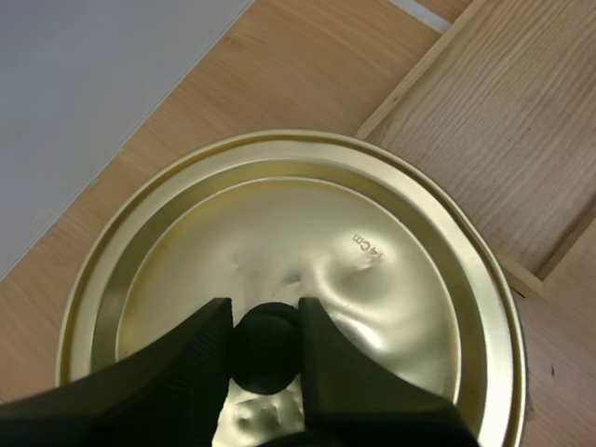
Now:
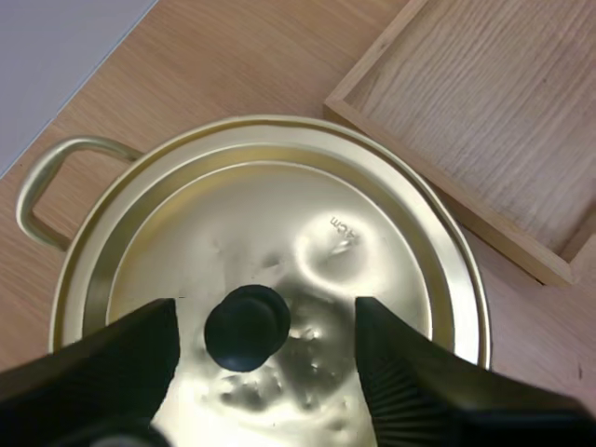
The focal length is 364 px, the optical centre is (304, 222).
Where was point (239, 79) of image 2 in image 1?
[275, 119]
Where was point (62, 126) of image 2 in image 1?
[127, 154]
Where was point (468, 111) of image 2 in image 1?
[465, 152]
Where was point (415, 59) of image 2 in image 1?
[422, 108]
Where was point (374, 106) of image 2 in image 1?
[387, 146]
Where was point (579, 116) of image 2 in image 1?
[557, 160]
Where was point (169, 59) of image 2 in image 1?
[217, 100]
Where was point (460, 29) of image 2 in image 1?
[460, 84]
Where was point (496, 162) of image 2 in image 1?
[487, 196]
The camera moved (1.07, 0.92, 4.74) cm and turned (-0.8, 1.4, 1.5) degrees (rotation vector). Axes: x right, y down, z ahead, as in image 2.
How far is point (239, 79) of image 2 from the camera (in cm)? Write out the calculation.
In image 1: (275, 119)
Lens distortion: small
Without the rotation = (275, 119) rotated by (0.8, -1.4, -1.5) degrees = (263, 114)
Parallax in y = 114 − 79 = 35 px
Pixels from centre = 114 − 222 = -108 px
Depth = (focal length × move down − pixels from centre × move ahead) ÷ parallax = (364 × 0.92 − (-108) × 4.74) ÷ 35 = (334.88 − (-511.92)) ÷ 35 = 846.8 ÷ 35 = 24.2 cm
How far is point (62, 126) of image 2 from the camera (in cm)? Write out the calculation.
In image 1: (127, 154)
Lens distortion: small
Without the rotation = (127, 154) rotated by (0.8, -1.4, -1.5) degrees = (114, 153)
Parallax in x = 114 − 62 = 52 px
Pixels from centre = 114 − 304 = -190 px
Depth = (focal length × move right − pixels from centre × move ahead) ÷ parallax = (364 × 1.07 − (-190) × 4.74) ÷ 52 = (389.48 − (-900.6)) ÷ 52 = 1290.08 ÷ 52 = 24.8 cm
